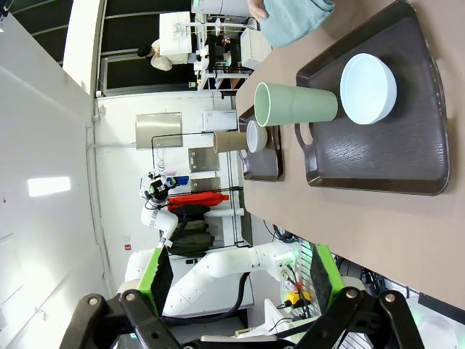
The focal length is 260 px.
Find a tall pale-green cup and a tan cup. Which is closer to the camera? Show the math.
Tall pale-green cup: at (281, 105), depth ~ 46.3 cm
Tan cup: at (225, 141), depth ~ 99.6 cm
Compare the depths: 46.3 < 99.6
Closer to the camera: tall pale-green cup
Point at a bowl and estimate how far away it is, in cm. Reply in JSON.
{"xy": [368, 86], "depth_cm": 35.7}
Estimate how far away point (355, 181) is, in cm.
47.2
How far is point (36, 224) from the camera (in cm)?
228.0
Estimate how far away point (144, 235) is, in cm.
485.5
